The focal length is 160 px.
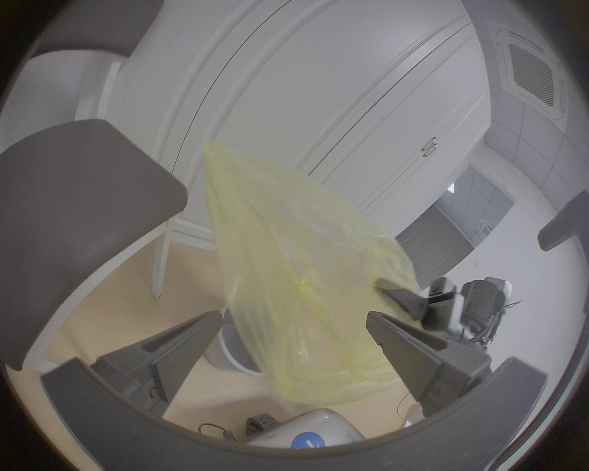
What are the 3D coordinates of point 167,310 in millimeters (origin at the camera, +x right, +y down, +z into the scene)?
(-427, 250, 413)

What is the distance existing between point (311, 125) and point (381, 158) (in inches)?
13.55

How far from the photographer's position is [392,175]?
655 mm

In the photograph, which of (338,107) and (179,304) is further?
(179,304)

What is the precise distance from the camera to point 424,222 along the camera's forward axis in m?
4.590

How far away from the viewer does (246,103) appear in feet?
1.074

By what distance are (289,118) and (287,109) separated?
0.085 feet

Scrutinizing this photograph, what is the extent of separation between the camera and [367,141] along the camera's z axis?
49.7 centimetres

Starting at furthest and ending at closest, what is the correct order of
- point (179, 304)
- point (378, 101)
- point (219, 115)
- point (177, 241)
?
point (177, 241)
point (179, 304)
point (378, 101)
point (219, 115)

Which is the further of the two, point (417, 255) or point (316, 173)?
point (417, 255)

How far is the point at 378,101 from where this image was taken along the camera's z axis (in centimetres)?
38.7

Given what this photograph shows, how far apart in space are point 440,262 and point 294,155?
564.8 centimetres

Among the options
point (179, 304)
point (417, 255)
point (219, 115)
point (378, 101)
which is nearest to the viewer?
point (219, 115)

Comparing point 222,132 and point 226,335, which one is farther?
point 226,335

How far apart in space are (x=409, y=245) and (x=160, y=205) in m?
6.203

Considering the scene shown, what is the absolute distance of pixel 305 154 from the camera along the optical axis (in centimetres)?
48.4

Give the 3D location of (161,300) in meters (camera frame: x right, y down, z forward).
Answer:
(-0.453, 0.219, 0.420)

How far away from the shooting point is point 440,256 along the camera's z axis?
3.839 metres

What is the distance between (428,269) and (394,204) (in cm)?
516.5

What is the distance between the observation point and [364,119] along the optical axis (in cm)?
43.1

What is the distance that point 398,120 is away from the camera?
0.449 m

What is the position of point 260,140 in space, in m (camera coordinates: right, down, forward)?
(-0.099, -0.277, 0.415)

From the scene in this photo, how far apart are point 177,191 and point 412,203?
1.160 metres
